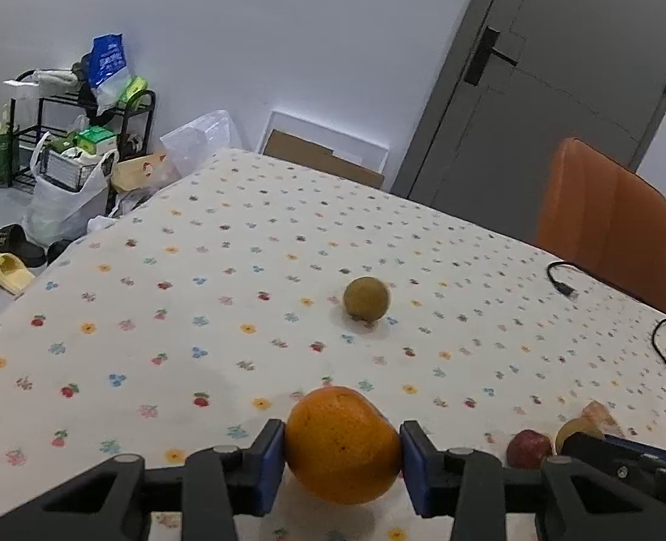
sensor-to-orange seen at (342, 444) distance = 12.6 centimeters
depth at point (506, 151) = 158.7 centimeters
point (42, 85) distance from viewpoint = 140.5 centimeters
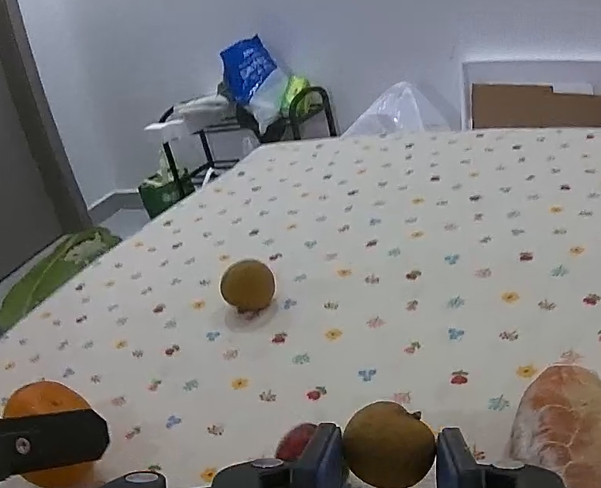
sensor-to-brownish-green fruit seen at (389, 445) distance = 12.5 centimeters
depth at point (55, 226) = 274.3 centimeters
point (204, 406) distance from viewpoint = 23.9 centimeters
